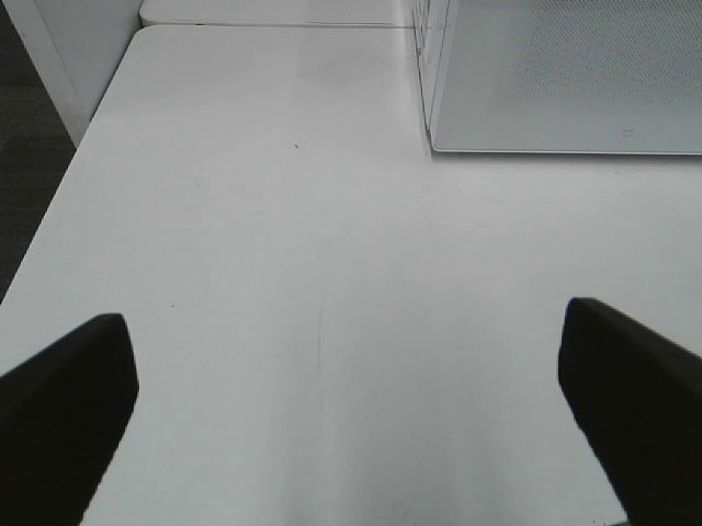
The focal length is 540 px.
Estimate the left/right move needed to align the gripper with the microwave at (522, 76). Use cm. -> Right 14.8 cm
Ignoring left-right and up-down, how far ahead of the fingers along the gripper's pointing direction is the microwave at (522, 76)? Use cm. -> About 36.4 cm
